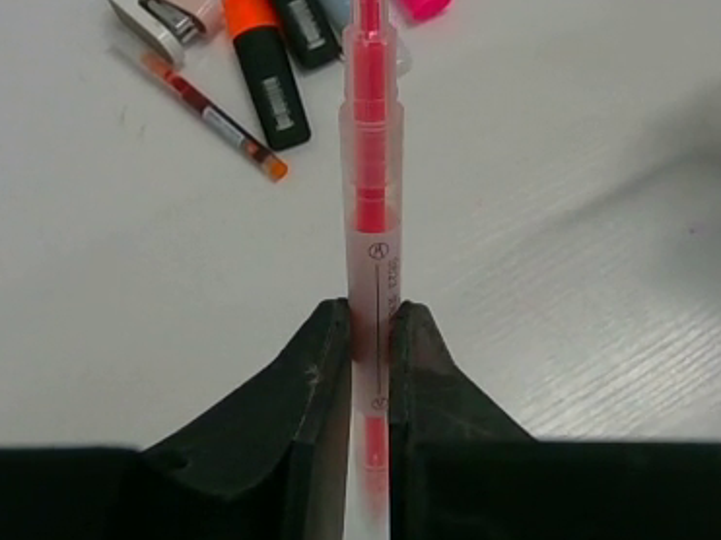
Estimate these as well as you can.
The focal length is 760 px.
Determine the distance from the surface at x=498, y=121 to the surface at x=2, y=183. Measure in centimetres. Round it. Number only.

27

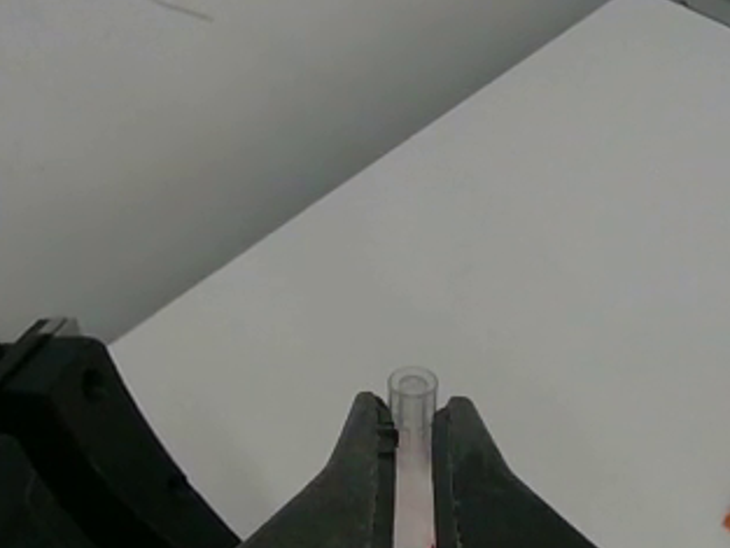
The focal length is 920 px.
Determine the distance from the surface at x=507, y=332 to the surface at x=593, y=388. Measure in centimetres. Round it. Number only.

7

